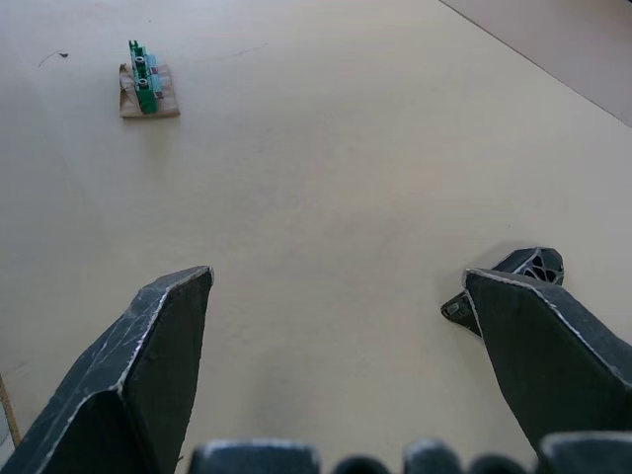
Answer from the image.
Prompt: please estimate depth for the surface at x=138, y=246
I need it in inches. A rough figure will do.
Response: 7 inches.

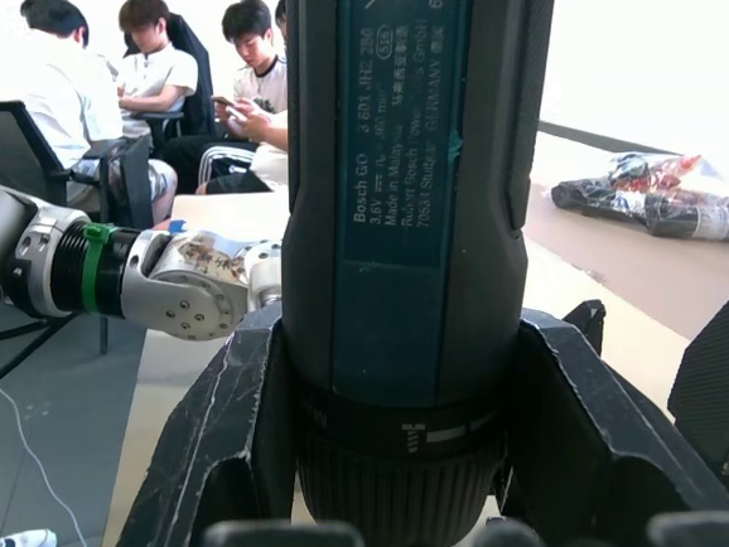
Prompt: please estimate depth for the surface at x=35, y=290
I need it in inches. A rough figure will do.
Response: 11 inches.

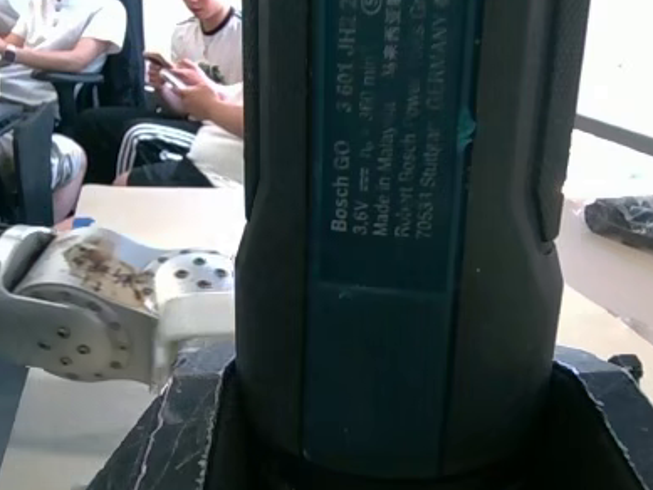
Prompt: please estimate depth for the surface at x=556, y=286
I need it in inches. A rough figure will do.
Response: 3 inches.

